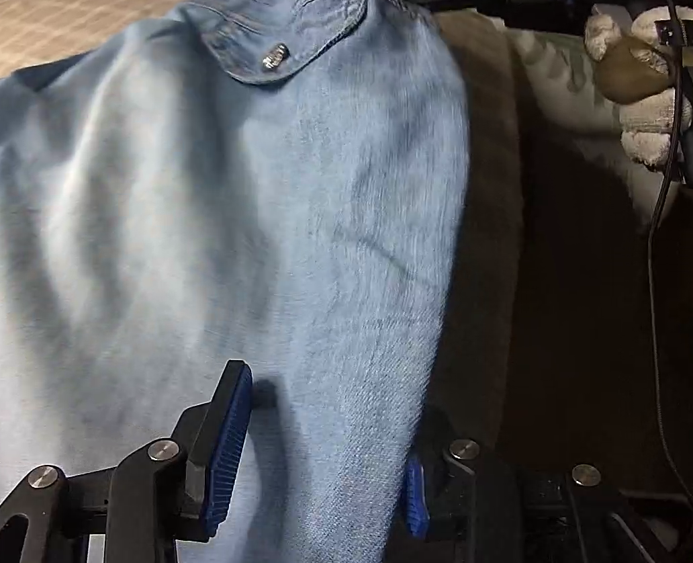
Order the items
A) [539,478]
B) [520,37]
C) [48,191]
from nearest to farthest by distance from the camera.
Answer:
[539,478] < [48,191] < [520,37]

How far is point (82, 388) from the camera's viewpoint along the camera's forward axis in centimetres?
10.3

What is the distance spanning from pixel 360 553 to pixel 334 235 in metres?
0.086

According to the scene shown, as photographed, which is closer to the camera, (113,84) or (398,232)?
(398,232)

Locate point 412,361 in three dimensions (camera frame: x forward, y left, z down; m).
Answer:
(0.095, -0.016, 0.019)

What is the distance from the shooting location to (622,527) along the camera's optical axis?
0.171 feet

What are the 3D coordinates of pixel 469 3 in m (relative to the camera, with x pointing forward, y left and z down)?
(0.176, -0.068, -0.145)

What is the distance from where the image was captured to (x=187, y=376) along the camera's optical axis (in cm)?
11.3

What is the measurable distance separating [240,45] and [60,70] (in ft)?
0.324

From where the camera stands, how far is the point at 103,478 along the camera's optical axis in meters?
0.066

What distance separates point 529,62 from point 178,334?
506 mm

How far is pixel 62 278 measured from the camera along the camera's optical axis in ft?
0.378

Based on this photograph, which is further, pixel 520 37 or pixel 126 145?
pixel 520 37

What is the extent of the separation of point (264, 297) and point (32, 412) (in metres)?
0.083

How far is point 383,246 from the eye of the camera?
0.112m

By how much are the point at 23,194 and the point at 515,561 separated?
18.6 cm

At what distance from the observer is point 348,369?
0.326 feet

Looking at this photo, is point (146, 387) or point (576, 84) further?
point (576, 84)

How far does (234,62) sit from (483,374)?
0.172m

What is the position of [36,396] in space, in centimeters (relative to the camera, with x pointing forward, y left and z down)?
(9.5, 9.2, 3.6)

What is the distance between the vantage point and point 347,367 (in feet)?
0.328

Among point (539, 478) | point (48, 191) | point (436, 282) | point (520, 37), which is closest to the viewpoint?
point (539, 478)

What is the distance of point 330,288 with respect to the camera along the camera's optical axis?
11.5 centimetres
